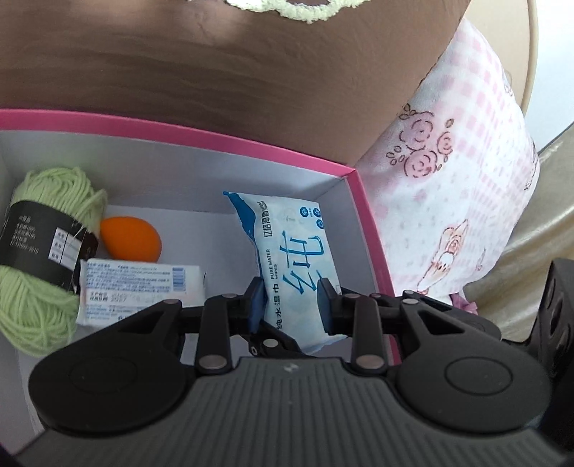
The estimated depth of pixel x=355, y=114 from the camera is 19.2 centimeters.
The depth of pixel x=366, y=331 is 7.5 centimeters.
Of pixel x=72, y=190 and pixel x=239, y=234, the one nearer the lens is pixel x=72, y=190.
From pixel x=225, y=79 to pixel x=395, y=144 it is 18.5 centimeters.
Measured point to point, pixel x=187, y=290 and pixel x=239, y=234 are 10.6 centimeters apart.
